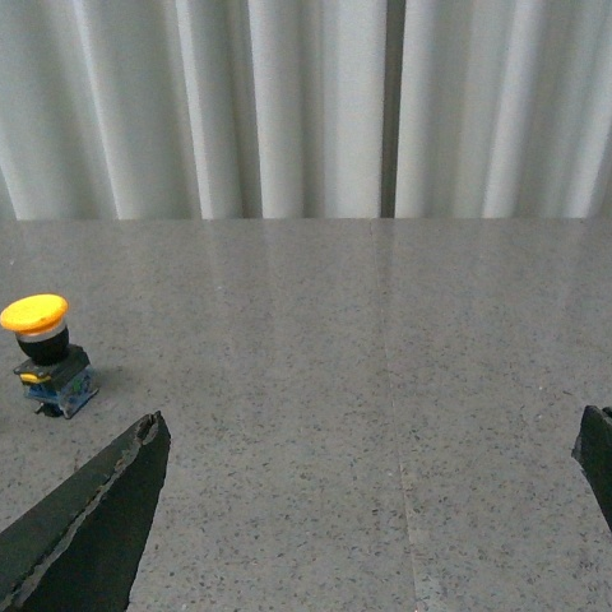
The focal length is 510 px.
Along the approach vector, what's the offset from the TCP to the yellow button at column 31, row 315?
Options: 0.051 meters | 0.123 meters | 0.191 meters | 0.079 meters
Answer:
0.191 meters
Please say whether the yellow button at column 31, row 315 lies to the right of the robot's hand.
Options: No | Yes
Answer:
No
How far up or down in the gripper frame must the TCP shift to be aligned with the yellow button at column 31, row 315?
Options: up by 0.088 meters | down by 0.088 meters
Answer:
down by 0.088 meters
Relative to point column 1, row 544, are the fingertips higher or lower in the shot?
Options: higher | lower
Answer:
higher
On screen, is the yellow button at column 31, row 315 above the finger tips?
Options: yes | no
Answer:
yes
